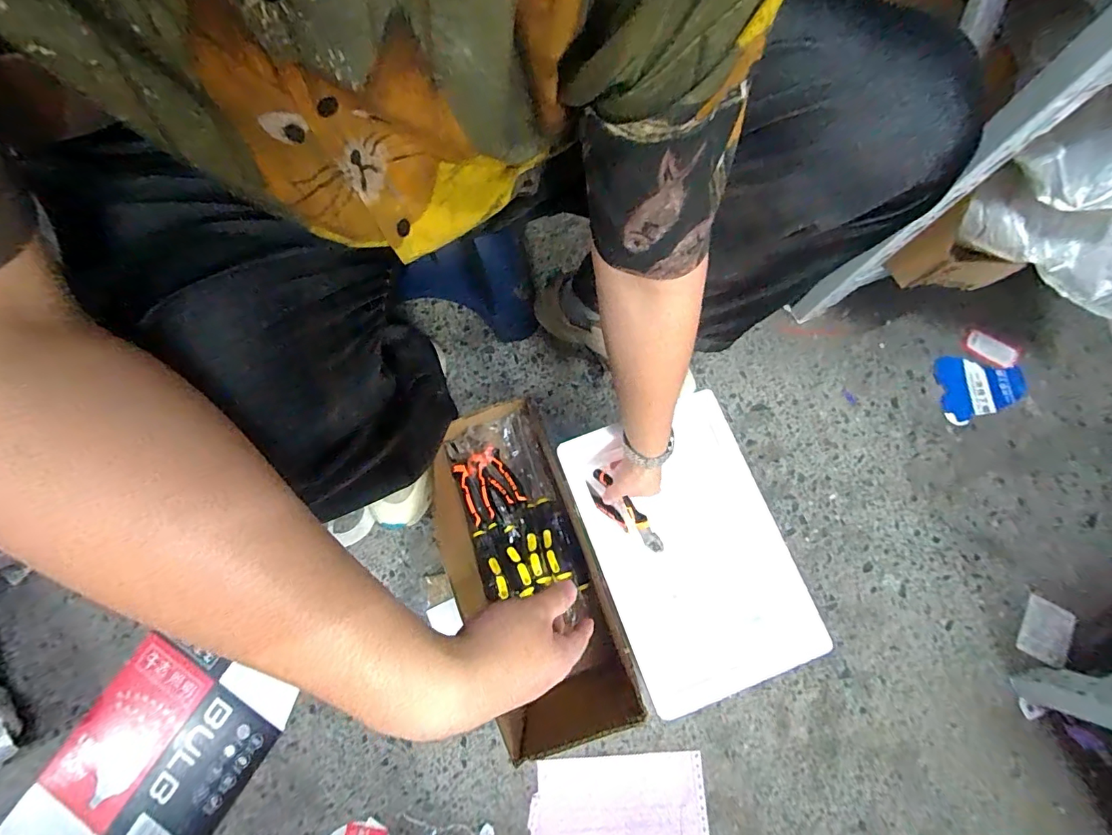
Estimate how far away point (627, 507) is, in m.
0.691
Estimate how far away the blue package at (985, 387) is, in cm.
79.7
